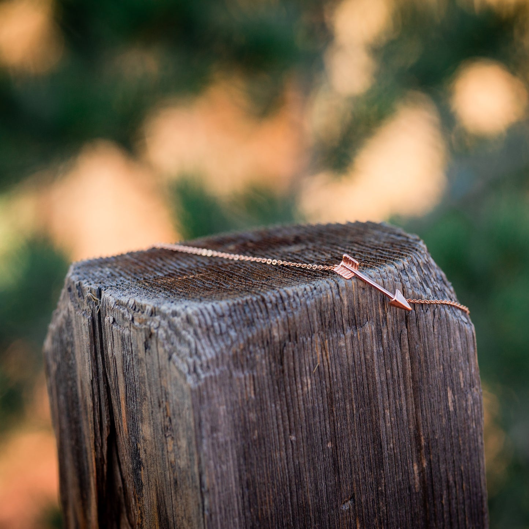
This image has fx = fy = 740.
Prompt: i need the depth for the necklace
I need it in inches. Just the number.
Response: 8.1

Prompt: The thin chain @ (284,262) — depth, in inches? Just the number.
Response: 8.8

Prompt: How much distance separates the camera from the rose gold arrow charm, in inches? Just the number.
Response: 8.0

Prompt: Report the depth value at the spot at pixel (214,402). I need it in inches. Just the number.
Response: 7.3

Prompt: i need the depth for the spot at pixel (452,452)
I need it in inches. Just the number.
Response: 8.5

Prompt: what is distance of the spot at pixel (223,308) to the camera
I need it in inches. Just the number.
Response: 7.5

Prompt: Depth of the spot at pixel (193,433) from the viewer, in inches? Just the number.
Response: 7.3

Prompt: How far is the necklace @ (340,268) to the thin chain @ (284,262), in inches? Just the number.
Response: 0.9

